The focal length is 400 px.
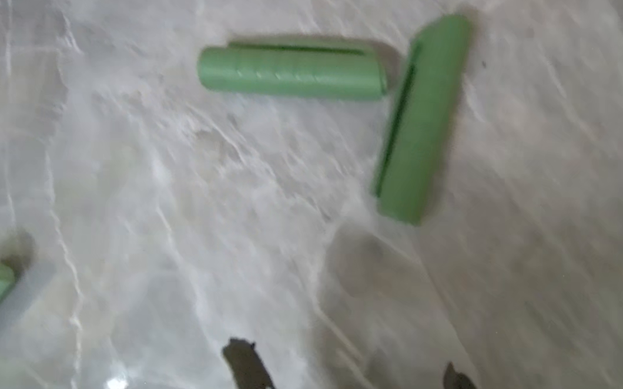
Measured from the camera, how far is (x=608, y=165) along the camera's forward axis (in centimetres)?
10.4

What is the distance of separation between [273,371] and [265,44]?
9.7cm

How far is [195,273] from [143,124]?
5.1cm

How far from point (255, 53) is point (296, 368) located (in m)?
0.089

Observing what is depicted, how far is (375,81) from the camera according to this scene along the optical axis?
0.113m

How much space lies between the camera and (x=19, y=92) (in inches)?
6.12

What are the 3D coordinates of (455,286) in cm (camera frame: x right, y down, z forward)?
(4.2, 2.5, 11.1)

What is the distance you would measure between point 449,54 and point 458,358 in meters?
0.081

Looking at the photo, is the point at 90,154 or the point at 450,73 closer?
the point at 450,73

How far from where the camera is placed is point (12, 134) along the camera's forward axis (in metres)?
0.154

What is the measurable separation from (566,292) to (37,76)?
18.8 cm

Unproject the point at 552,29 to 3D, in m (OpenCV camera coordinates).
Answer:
(0.073, -0.047, 0.110)

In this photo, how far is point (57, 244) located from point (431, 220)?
124mm

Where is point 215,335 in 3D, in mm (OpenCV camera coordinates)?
(-28, 40, 128)

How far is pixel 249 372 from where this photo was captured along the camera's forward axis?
0.316ft

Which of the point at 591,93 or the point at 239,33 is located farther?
the point at 239,33

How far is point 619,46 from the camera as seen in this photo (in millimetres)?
105

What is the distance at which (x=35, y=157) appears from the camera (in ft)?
0.495

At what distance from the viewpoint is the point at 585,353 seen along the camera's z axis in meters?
0.101

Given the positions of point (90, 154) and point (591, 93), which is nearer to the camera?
point (591, 93)

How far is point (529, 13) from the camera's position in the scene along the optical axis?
0.112m
